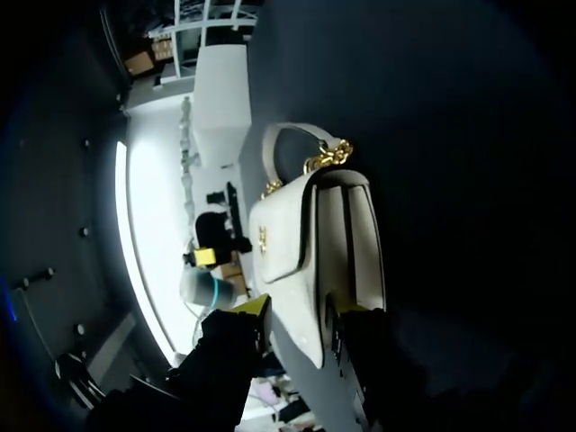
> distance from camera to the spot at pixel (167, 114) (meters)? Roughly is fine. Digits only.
2.15
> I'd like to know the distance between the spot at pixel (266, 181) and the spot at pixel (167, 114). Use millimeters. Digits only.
3158
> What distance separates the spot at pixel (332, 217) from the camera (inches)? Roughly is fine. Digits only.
4
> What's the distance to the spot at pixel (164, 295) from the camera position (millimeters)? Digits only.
2168
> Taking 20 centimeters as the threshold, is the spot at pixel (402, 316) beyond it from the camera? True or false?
False.
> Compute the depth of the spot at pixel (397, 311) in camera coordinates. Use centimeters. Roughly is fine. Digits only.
11
